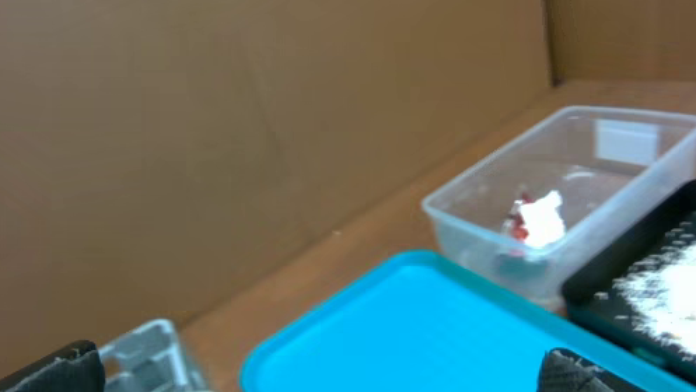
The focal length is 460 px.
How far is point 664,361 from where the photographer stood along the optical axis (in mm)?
399

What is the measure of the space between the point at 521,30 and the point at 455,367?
728mm

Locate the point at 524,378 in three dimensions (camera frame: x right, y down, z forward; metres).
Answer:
(0.168, 0.175, 0.440)

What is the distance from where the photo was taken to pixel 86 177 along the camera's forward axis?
1.788ft

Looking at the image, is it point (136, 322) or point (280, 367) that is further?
point (136, 322)

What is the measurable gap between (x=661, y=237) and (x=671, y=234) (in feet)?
0.040

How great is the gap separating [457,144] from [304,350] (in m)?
0.534

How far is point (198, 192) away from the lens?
0.633 meters

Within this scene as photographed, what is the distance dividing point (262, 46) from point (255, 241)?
29.0 centimetres

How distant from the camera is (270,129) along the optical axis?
0.674 m

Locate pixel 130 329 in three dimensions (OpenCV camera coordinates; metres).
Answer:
(-0.310, 0.191, 0.627)

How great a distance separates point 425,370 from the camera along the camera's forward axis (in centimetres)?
48.1

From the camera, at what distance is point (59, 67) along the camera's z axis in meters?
0.501

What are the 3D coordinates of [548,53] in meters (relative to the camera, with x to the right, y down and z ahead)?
(0.428, -0.305, 1.003)

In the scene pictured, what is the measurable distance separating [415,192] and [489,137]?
22.3 cm

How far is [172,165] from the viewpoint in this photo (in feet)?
1.977

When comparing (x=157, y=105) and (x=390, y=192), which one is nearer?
(x=157, y=105)

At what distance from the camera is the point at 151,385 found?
1.753 ft

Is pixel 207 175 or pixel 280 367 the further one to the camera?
pixel 207 175

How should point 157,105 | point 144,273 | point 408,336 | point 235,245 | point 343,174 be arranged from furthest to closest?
1. point 343,174
2. point 235,245
3. point 144,273
4. point 157,105
5. point 408,336

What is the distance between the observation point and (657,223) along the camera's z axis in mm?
539

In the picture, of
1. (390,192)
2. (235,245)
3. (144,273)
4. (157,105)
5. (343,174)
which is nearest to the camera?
(157,105)

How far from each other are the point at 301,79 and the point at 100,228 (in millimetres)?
351
